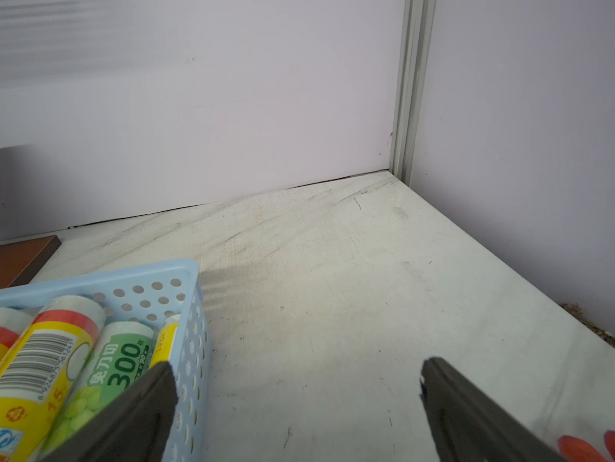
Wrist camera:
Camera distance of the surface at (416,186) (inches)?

19.8 inches.

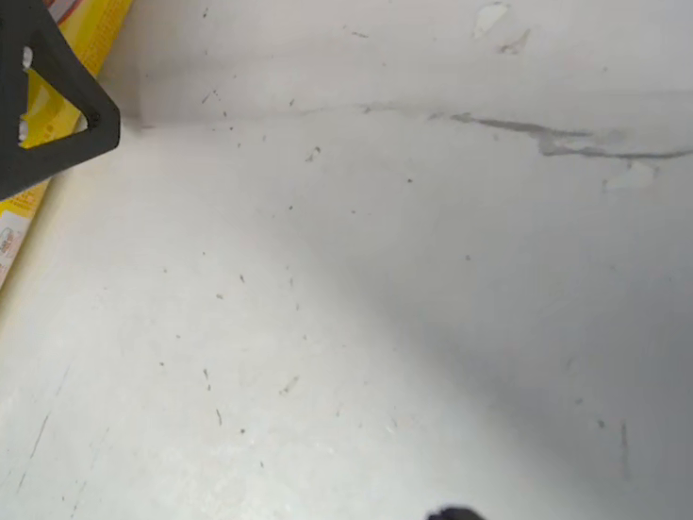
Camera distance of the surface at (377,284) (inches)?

8.1 inches.

